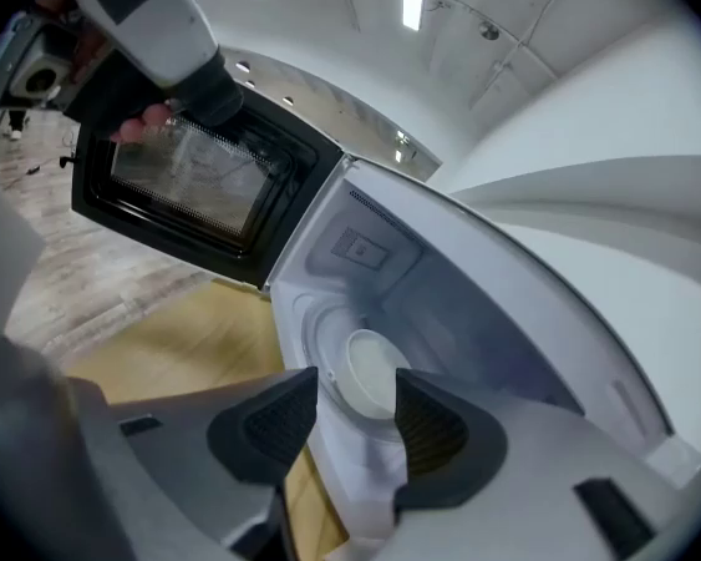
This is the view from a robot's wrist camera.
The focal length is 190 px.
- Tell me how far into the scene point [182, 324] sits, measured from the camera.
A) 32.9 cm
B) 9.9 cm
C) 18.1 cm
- C
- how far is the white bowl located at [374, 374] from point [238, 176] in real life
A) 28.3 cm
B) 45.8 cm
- A
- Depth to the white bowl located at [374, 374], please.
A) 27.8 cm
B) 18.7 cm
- B
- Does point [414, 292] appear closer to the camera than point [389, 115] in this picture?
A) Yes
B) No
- A
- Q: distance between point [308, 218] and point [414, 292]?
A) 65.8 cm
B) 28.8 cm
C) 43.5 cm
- B
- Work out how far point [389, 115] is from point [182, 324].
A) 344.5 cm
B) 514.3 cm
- A
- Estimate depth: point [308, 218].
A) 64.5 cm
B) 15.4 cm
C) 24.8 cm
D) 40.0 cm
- C
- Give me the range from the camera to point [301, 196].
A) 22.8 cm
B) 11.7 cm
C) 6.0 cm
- A
